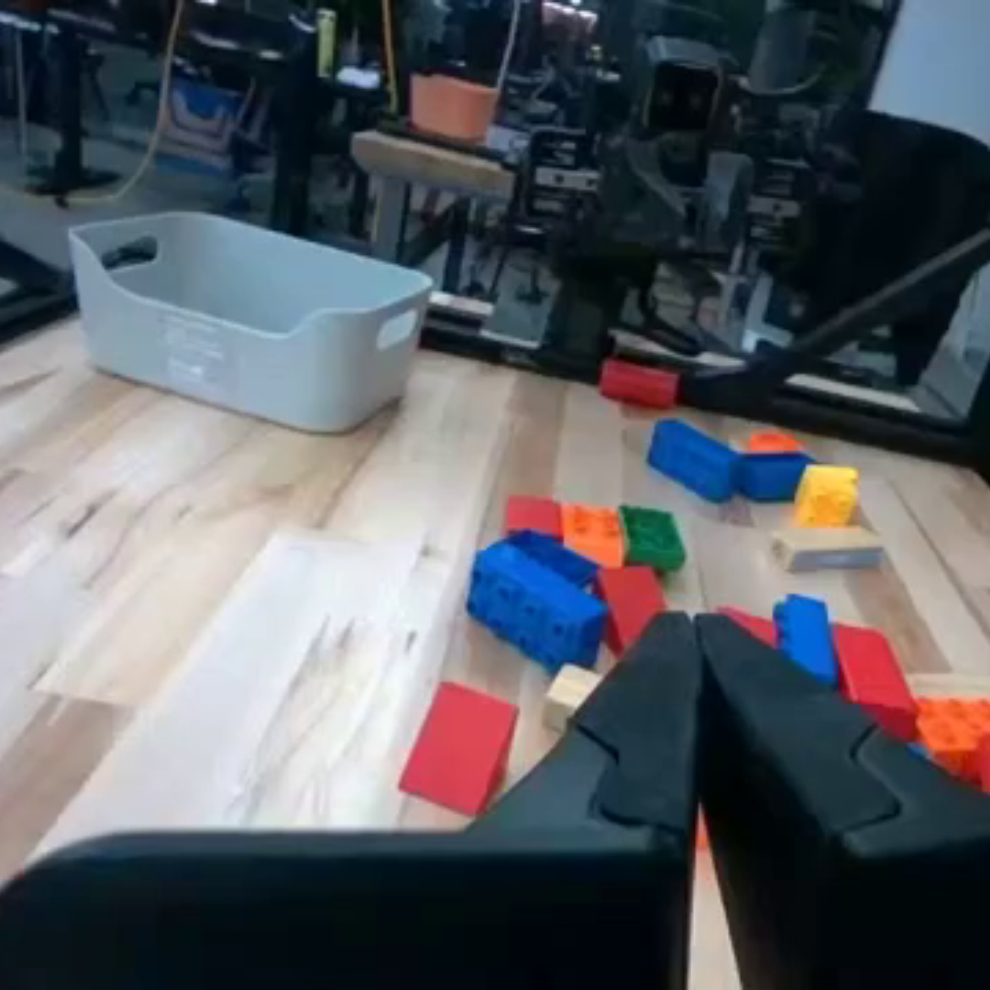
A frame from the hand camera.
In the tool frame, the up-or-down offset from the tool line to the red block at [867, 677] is 12 cm down.
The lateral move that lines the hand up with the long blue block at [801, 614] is 7 cm right.
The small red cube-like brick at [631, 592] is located 24 cm from the end effector's fingertips.
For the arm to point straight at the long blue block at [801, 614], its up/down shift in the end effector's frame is 11 cm down.
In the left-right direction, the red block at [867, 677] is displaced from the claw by 9 cm right.
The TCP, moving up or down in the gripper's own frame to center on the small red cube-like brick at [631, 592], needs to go 10 cm down.
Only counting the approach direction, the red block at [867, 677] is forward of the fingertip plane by 20 cm.
